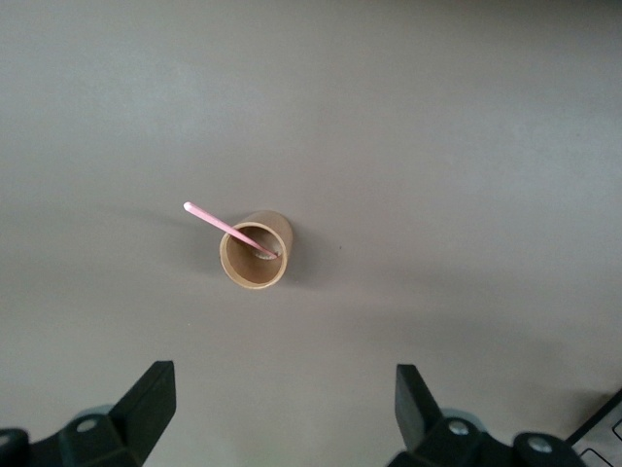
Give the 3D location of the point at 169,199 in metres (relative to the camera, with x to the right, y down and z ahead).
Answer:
(-0.215, -0.052, 0.560)

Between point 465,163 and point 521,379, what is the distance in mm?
367

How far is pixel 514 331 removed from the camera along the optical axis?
59.5 cm

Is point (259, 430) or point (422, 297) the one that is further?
point (259, 430)

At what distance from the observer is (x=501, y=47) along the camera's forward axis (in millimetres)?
518

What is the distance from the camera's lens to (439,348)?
60.2 centimetres

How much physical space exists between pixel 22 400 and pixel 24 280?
8.30 inches

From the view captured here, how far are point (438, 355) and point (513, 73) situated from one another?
1.432 feet

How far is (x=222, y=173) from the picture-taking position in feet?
1.81

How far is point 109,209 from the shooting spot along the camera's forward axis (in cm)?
56.4

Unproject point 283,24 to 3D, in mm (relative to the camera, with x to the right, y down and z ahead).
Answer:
(-42, -289, 514)

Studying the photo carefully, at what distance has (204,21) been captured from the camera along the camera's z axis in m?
0.51

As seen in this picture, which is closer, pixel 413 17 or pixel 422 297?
pixel 413 17

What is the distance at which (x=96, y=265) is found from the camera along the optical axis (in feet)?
1.90

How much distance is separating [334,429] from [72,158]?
59.6cm

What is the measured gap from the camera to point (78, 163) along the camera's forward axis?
552mm

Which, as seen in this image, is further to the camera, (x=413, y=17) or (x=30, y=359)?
(x=30, y=359)
